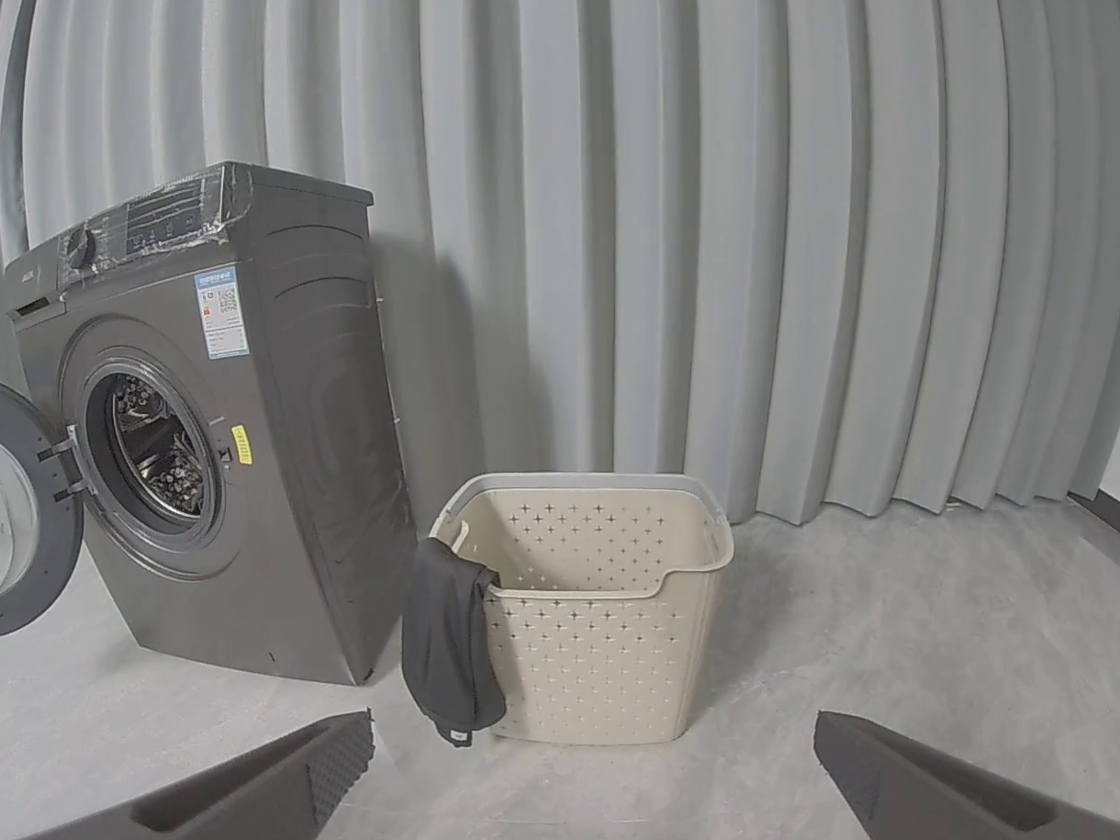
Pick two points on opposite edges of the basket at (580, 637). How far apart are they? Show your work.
Physical size ≈ 41.6 cm
Opposite edges: (579, 742), (583, 474)
Apparent size = √((583 - 579)² + (742 - 474)²) = 268 px
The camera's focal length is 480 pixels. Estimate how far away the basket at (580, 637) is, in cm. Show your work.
Distance from the camera = focal length · physical size / apparent size = 480 · 41.6 / 268 = 74.5 cm
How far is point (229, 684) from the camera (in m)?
0.750
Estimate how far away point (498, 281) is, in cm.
100.5
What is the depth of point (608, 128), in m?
0.863
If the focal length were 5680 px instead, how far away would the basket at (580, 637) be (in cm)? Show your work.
Distance from the camera = focal length · physical size / apparent size = 5680 · 41.6 / 268 = 881.7 cm
